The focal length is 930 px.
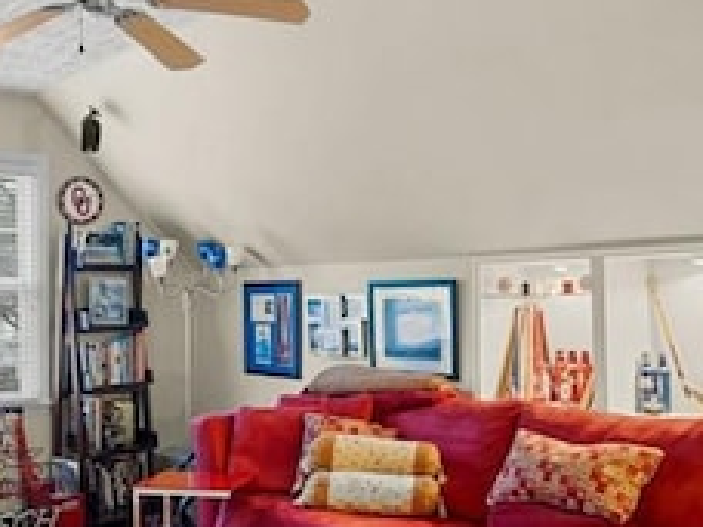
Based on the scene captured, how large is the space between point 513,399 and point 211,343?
2.91 metres

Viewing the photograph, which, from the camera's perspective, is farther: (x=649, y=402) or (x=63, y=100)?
(x=63, y=100)

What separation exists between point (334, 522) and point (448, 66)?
1.91 metres

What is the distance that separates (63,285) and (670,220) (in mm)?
3630

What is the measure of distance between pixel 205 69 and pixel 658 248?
2378mm

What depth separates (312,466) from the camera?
4.04 metres

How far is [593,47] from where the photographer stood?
11.3 ft

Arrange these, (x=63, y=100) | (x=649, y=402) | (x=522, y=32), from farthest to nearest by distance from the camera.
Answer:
(x=63, y=100) → (x=649, y=402) → (x=522, y=32)

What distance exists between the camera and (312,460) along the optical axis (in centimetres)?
406

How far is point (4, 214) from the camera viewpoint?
5.88 meters

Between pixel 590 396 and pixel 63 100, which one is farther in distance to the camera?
pixel 63 100

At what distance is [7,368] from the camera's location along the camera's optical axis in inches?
231

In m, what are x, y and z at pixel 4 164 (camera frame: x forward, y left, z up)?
(5.82, 2.19, 0.61)

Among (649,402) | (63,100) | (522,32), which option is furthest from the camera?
(63,100)

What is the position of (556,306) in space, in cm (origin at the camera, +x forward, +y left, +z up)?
(475, -102, -23)

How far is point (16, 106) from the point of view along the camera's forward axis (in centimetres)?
587

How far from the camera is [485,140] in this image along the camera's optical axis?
163 inches

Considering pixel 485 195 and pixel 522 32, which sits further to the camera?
pixel 485 195

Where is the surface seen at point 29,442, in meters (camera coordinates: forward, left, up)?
(5.79, 2.06, -1.15)

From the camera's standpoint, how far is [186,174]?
5777mm

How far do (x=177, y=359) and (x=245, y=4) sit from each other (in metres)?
4.08

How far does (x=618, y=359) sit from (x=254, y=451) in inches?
69.4

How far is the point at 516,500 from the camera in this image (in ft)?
11.2
